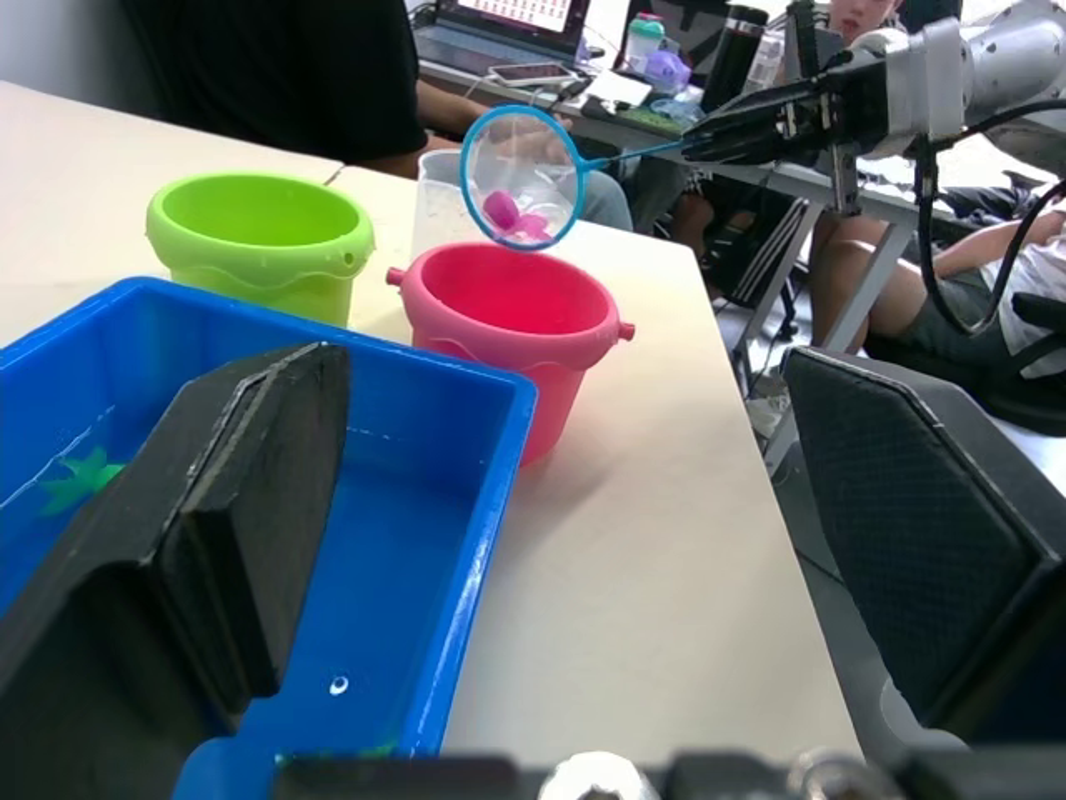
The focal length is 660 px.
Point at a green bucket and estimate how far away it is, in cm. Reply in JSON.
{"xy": [278, 232], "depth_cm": 41.1}
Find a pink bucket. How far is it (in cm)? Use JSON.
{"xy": [490, 304], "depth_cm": 39.1}
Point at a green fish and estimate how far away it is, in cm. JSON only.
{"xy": [90, 474], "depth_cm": 28.6}
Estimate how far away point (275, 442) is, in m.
0.067
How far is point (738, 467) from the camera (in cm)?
41.5
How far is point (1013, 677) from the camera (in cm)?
6.1
